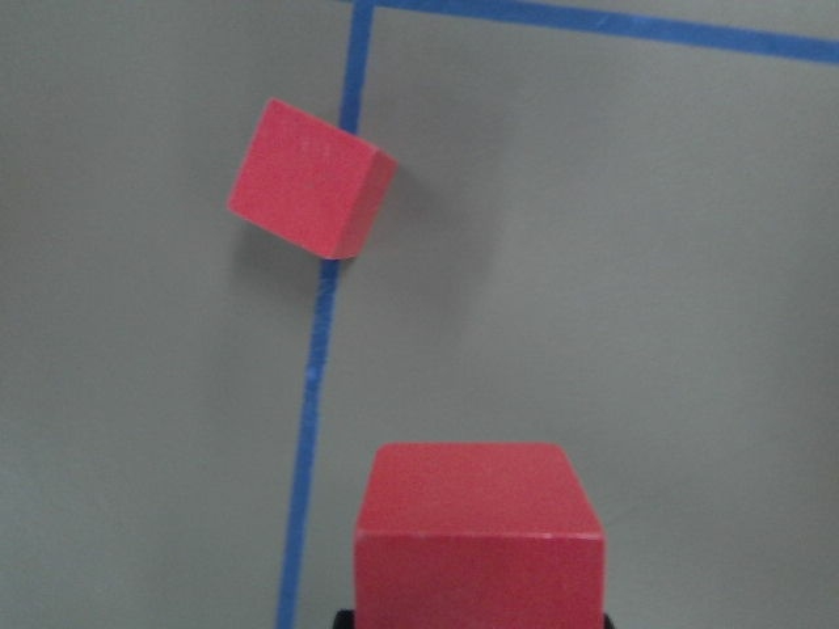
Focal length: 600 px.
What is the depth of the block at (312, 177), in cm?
24.8
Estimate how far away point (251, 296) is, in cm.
31.1
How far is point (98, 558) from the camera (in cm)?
34.2
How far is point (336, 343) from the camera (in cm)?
30.8
